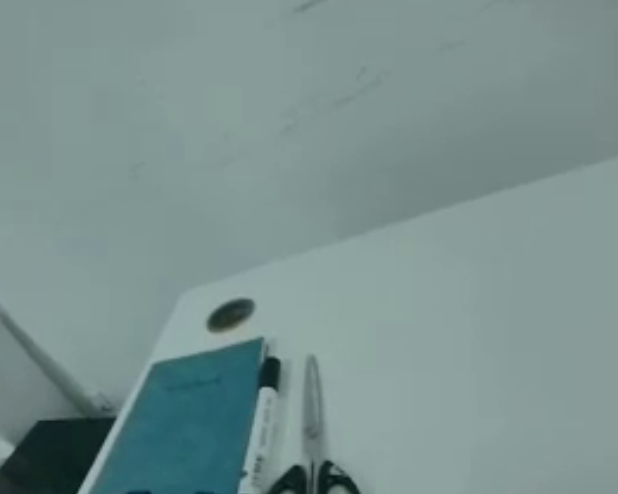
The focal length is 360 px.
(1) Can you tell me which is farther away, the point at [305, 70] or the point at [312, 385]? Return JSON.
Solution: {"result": "point at [305, 70]"}
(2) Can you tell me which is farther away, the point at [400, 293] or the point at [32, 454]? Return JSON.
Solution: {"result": "point at [32, 454]"}
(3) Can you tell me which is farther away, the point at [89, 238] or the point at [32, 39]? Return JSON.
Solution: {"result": "point at [89, 238]"}
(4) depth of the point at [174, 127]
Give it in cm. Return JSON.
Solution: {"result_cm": 64.0}
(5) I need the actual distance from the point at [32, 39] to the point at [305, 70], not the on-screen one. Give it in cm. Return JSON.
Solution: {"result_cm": 52.9}
